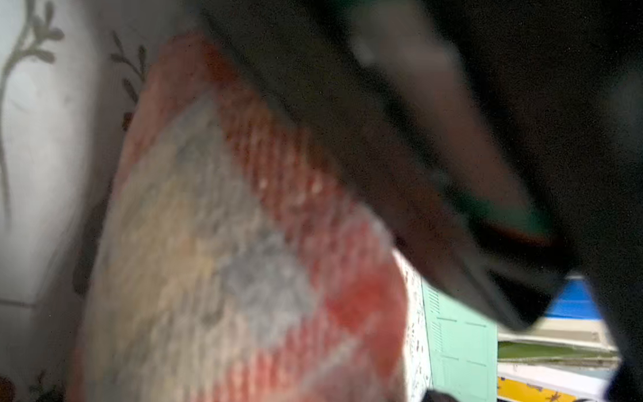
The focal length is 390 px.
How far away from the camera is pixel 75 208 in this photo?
8.9 cm

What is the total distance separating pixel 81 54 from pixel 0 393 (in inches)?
3.01

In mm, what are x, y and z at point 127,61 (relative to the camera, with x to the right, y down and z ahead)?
(-56, -38, 102)

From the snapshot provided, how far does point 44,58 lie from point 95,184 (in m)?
0.031

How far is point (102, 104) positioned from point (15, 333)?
0.056 m

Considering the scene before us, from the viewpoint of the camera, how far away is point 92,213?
0.094 metres

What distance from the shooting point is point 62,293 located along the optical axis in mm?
87

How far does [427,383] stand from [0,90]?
2.230ft

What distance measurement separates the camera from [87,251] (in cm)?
9.3

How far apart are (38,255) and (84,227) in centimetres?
1.3

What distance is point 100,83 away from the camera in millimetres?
94

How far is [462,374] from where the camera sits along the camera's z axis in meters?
0.690

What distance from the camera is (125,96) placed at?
0.102m

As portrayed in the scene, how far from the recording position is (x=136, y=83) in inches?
4.15

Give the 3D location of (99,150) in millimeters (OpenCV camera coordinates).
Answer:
(-60, -13, 95)

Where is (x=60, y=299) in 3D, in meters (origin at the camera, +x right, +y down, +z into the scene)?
(-0.064, 0.023, 0.086)

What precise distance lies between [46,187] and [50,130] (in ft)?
0.042

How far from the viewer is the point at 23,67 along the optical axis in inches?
2.98
